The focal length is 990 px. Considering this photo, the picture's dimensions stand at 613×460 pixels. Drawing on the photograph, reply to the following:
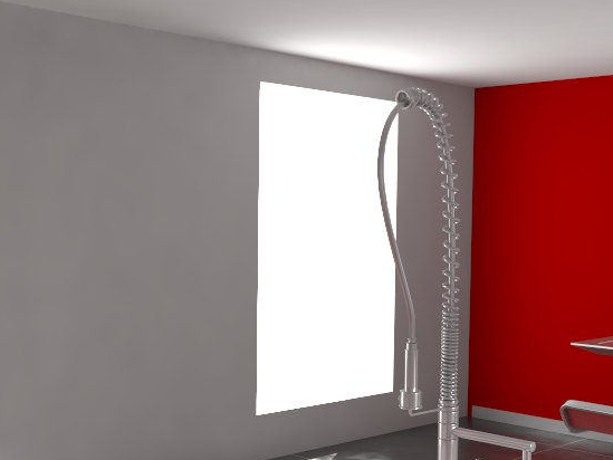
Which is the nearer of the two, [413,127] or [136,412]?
[136,412]

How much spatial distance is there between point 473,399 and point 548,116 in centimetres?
228

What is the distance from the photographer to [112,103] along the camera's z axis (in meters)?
5.54

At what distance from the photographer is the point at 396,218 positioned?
716 centimetres

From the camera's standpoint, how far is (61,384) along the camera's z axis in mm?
5350

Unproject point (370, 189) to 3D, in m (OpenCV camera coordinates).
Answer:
(0.47, -0.30, 7.35)

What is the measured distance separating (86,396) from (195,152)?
1.54 meters

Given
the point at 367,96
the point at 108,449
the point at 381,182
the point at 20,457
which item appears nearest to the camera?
the point at 381,182

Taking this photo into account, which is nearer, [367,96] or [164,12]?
[164,12]

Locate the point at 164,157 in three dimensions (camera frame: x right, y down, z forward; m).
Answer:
(-0.81, -0.41, 5.78)

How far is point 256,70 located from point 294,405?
2202 mm

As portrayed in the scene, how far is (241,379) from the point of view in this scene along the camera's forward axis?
619 centimetres

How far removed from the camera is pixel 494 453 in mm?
6498

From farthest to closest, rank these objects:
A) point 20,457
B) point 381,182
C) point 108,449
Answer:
point 108,449, point 20,457, point 381,182

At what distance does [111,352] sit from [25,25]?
1.78m

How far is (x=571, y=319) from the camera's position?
710 centimetres

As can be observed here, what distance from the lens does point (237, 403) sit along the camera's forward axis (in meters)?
6.17

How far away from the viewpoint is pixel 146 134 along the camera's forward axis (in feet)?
18.7

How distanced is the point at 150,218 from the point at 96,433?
123 cm

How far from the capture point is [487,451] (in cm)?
656

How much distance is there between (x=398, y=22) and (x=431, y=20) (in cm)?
19

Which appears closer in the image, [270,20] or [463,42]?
[270,20]

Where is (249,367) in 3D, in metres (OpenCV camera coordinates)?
(-0.36, 0.87, 6.23)
